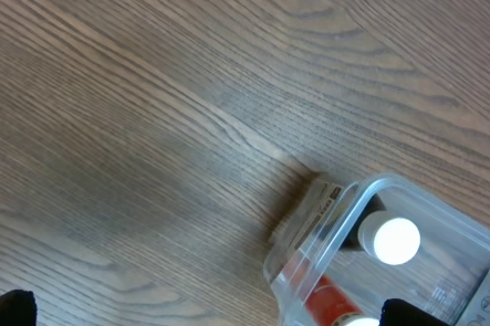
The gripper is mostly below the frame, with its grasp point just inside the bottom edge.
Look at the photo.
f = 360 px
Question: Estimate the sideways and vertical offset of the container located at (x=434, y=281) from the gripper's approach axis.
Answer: 225 millimetres to the right, 169 millimetres down

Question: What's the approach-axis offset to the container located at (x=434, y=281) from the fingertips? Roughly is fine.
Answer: Around 204 millimetres

